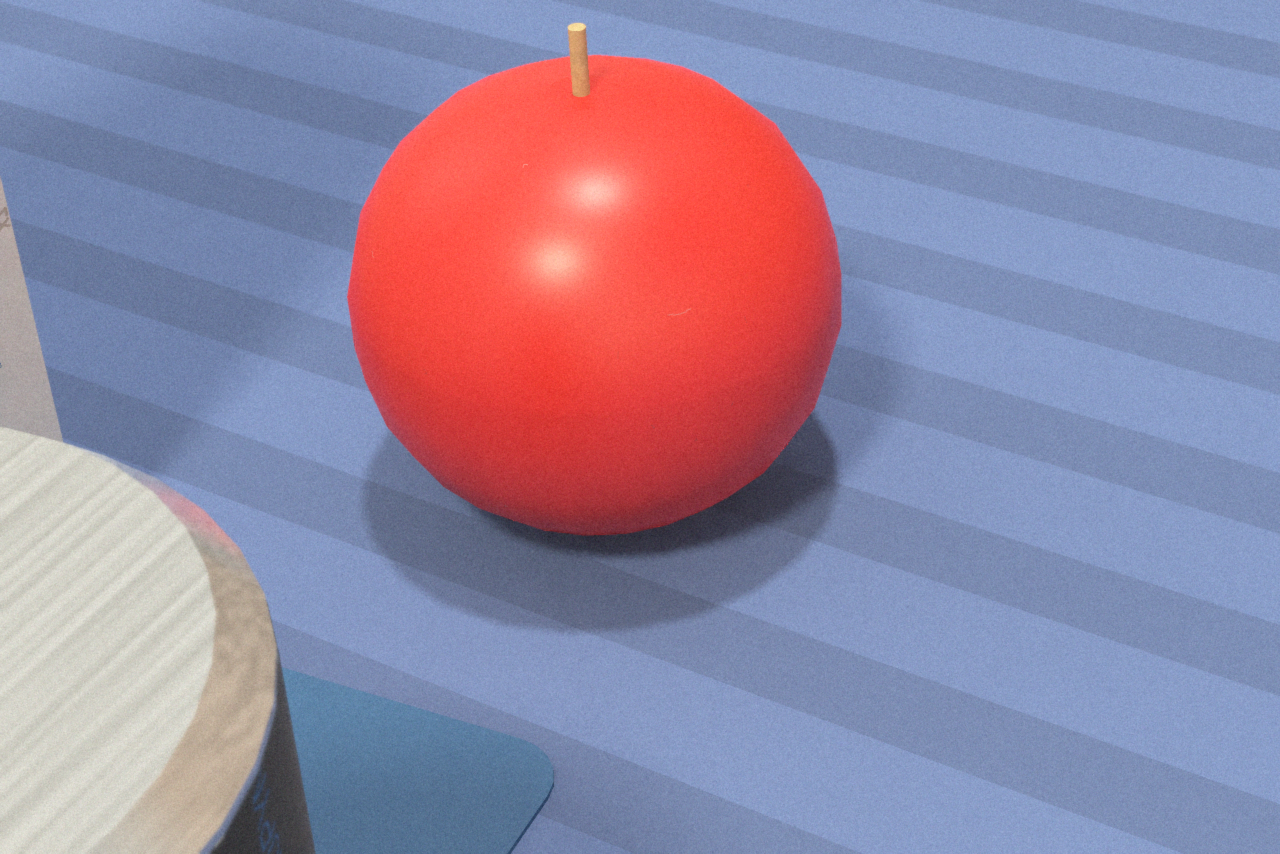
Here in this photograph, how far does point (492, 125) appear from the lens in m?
0.33

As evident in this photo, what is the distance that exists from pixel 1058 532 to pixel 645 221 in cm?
8.4

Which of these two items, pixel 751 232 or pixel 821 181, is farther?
pixel 821 181

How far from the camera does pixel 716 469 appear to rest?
338 mm

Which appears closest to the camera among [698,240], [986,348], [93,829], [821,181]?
[93,829]

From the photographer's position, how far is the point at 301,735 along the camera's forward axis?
1.084 feet

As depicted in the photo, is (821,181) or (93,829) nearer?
(93,829)

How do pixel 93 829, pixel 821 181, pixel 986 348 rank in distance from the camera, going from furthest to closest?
pixel 821 181, pixel 986 348, pixel 93 829

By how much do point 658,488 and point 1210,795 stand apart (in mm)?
85

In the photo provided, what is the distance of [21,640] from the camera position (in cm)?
18.0

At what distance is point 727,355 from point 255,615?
15.0 centimetres

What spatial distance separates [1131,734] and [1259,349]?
0.10 meters

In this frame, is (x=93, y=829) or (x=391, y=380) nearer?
(x=93, y=829)

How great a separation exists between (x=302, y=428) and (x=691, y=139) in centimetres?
9.4

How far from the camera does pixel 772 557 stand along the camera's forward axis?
0.36 meters

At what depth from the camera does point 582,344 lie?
32.2cm

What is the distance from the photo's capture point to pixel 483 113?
337mm

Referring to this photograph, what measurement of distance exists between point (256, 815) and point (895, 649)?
0.582 feet

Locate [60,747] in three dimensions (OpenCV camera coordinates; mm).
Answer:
(-41, 23, 170)

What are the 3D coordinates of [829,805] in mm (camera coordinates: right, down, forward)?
(25, 50, 316)

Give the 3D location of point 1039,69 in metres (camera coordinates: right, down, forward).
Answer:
(0.079, -0.071, 0.477)

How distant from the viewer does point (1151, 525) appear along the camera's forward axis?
360 millimetres

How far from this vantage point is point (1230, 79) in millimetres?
470
